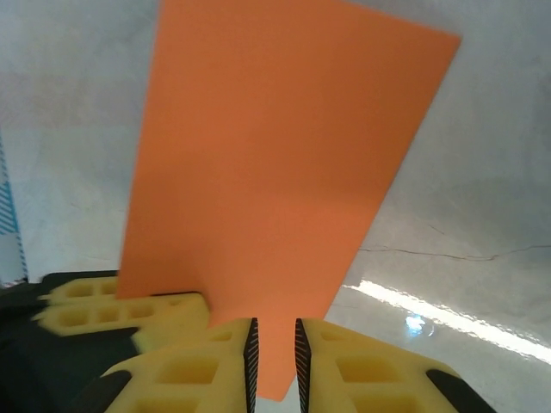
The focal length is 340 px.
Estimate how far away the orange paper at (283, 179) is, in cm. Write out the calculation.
Actual size ≈ 9.4 cm
Edges: (145, 112), (370, 222)
Apparent size = sqrt((370 - 145)^2 + (222 - 112)^2) = 250 px
Distance = focal length * actual size / apparent size = 340 * 9.4 / 250 = 12.8 cm
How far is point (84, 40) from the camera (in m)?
0.25
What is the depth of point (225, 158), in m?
0.13
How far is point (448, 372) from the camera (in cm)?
6.2
